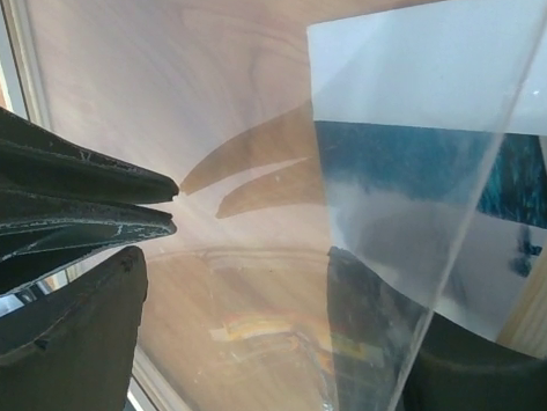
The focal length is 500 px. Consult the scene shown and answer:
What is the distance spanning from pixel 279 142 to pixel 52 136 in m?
0.078

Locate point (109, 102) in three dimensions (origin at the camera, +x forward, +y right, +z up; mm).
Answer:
(253, -85, 53)

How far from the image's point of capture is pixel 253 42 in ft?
0.523

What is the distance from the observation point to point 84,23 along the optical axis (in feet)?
0.783

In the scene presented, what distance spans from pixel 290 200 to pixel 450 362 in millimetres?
116

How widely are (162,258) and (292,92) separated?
0.518 ft

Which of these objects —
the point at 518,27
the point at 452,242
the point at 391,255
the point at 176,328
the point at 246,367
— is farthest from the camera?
the point at 176,328

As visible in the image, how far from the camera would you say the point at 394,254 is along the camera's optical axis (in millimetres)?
137

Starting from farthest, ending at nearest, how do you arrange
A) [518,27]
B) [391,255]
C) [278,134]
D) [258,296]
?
[258,296], [278,134], [391,255], [518,27]

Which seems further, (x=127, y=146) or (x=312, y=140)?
(x=127, y=146)

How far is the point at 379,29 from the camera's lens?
123mm

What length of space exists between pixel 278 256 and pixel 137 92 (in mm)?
102

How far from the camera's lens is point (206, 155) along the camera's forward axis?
0.206 meters

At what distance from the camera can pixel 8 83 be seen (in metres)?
0.313

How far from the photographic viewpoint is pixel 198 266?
25.2cm

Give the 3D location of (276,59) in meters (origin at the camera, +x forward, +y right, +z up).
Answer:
(0.155, 0.001, 0.046)

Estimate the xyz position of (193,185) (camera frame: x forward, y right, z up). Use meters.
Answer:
(0.223, -0.036, 0.009)

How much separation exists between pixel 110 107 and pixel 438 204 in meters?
0.189

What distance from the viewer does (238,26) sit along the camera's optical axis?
0.529 ft

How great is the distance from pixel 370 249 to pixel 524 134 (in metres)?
0.059

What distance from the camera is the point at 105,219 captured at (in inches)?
6.53

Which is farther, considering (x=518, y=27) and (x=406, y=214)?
(x=406, y=214)

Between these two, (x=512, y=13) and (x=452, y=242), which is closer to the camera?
(x=512, y=13)
